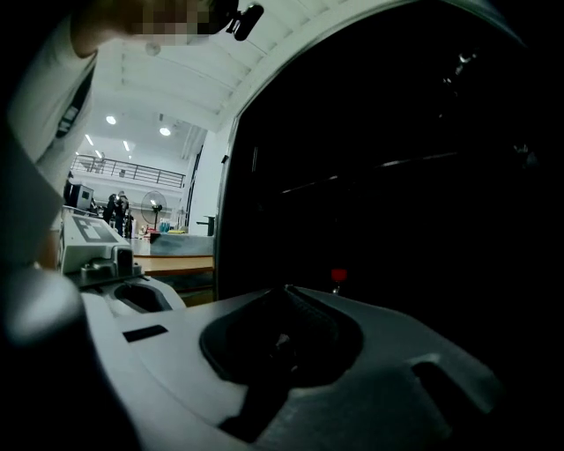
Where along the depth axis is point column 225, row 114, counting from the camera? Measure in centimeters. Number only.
178.5

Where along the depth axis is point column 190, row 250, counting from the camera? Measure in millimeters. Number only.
739

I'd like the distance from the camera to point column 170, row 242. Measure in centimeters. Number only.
65.9

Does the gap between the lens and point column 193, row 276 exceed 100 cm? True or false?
False

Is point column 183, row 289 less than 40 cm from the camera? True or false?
False

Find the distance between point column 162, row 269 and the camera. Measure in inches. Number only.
15.8

